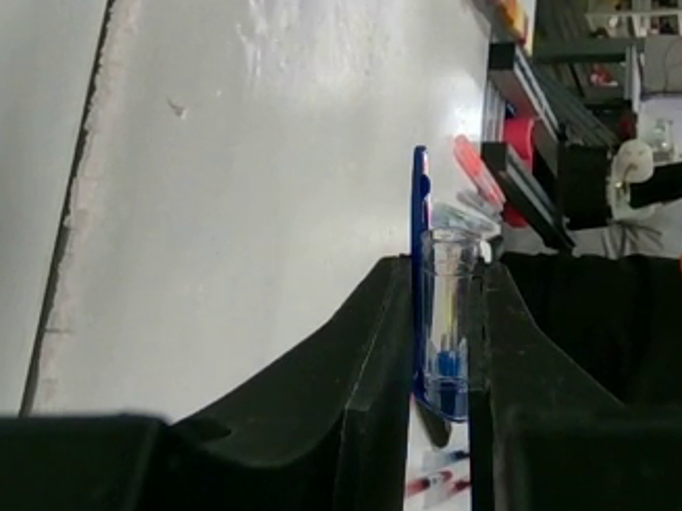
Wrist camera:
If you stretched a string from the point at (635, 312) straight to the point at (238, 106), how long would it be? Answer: 76.5 cm
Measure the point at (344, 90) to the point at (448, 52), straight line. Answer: 21.7 cm
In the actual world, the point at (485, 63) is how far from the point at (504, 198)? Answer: 14.7 cm
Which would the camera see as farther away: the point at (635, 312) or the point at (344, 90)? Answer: the point at (635, 312)
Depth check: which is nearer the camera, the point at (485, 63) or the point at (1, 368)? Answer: the point at (1, 368)
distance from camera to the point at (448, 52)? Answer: 68.7 cm
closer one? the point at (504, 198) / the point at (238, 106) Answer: the point at (238, 106)
